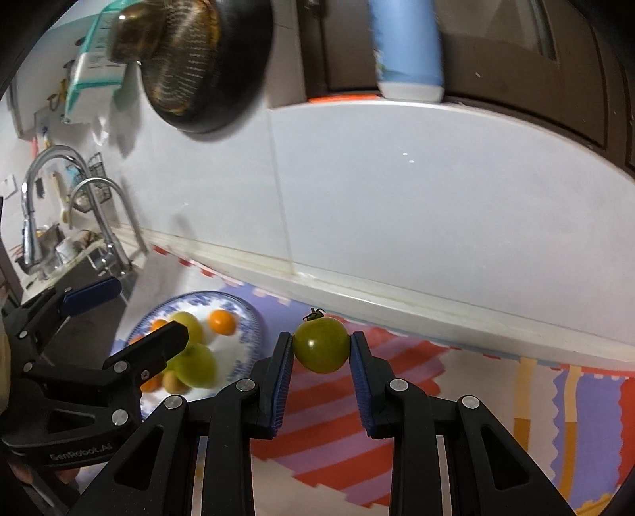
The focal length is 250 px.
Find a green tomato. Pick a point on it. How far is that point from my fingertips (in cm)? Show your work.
Where the fingertips would meet: pixel (322, 340), depth ≈ 12.9 cm
Green tomato: pixel (322, 344), depth ≈ 11.0 cm
Ahead = object depth - fingertip depth = 11.0 - 12.9 = -1.9 cm
Right of the fingertips ≈ 0.0 cm
Down from the fingertips ≈ -0.4 cm
Straight-line distance = √(ahead² + right² + down²) = √((-1.9)² + 0.0² + (-0.4)²) = 1.9 cm
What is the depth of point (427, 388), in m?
0.215
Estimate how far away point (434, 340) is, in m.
0.250
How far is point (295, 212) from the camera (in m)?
0.261
